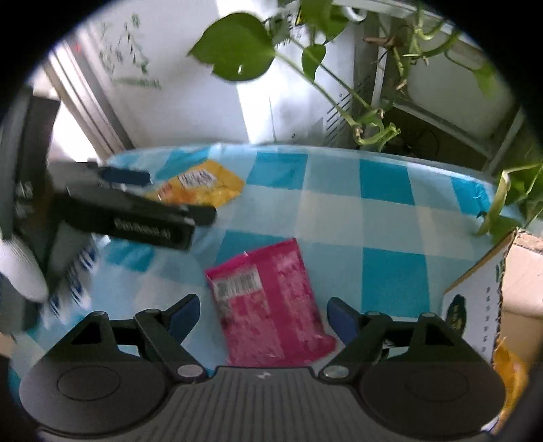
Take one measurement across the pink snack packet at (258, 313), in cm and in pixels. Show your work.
True span ≈ 6.3 cm
Opposite edges: (221, 325), (314, 297)
Apparent span = √((314 - 221)² + (325 - 297)²) = 97 px
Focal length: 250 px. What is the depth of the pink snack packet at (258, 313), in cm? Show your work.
Distance from the camera = focal length · true span / apparent span = 250 · 6.3 / 97 = 16.2 cm
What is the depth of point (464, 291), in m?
0.117
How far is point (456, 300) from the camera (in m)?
0.125
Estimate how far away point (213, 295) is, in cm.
17.3
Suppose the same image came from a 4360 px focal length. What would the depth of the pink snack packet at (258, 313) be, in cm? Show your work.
Distance from the camera = focal length · true span / apparent span = 4360 · 6.3 / 97 = 283.2 cm
